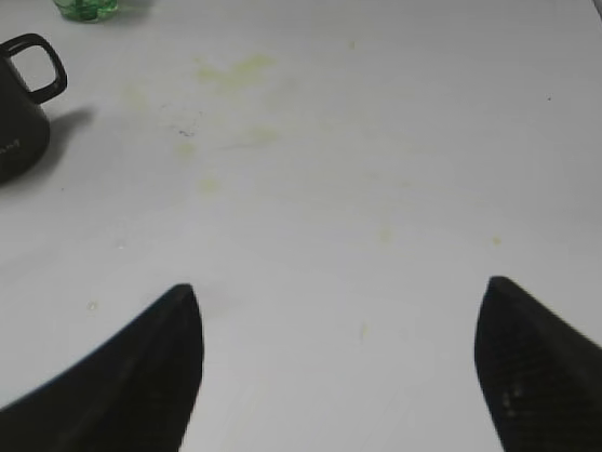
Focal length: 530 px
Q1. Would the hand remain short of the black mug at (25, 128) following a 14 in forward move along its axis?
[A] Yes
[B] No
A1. [B]

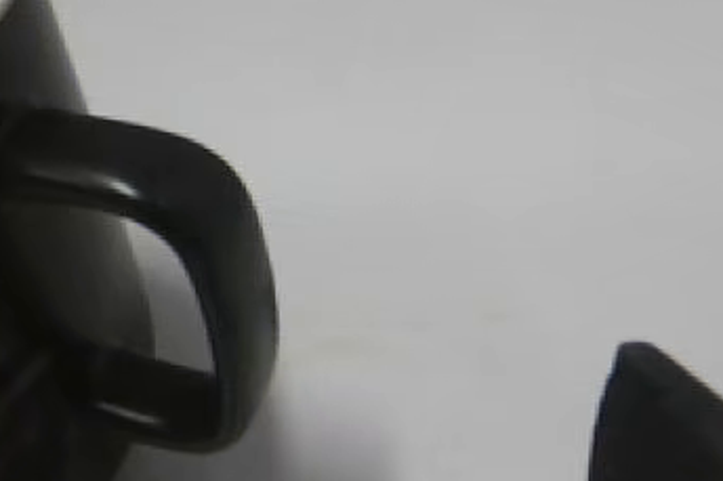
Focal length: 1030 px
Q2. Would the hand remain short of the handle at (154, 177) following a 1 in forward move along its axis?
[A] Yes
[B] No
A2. [B]

